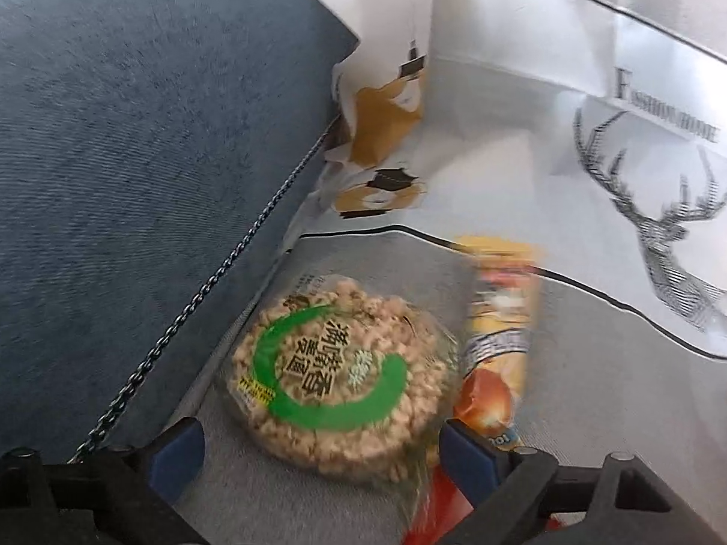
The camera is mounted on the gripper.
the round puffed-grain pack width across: 8.3 cm
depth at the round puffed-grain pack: 15.8 cm
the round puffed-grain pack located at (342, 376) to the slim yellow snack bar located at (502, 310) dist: 7.6 cm
